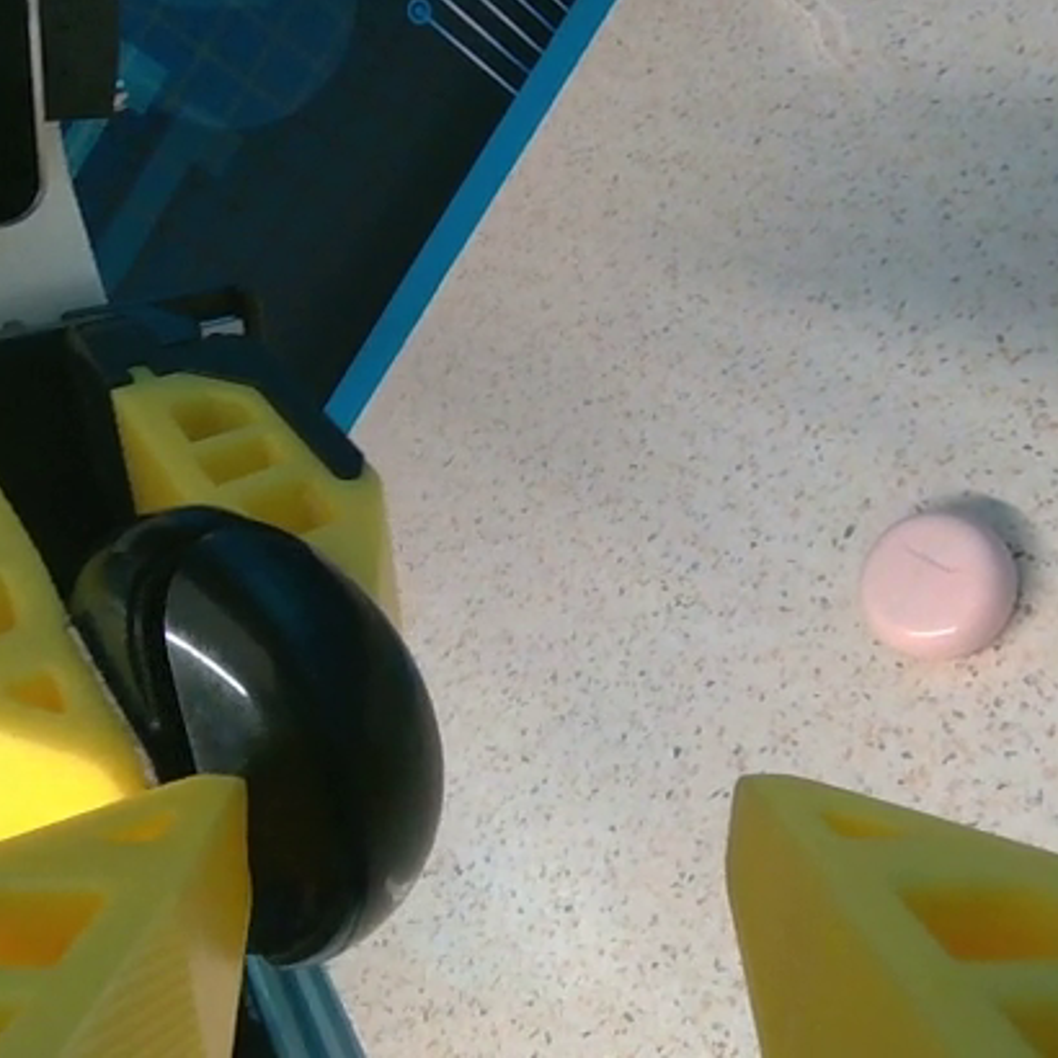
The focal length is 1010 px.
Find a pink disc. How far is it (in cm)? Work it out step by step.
Location: (943, 579)
Edges: (863, 587), (1018, 587)
Apparent span = 1018 - 863 = 155 px
True span: about 4.6 cm
Depth = focal length * true span / apparent span = 1010 * 4.6 / 155 = 30.0 cm
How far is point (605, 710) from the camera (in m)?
0.420
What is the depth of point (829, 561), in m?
0.372
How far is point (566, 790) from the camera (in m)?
0.416
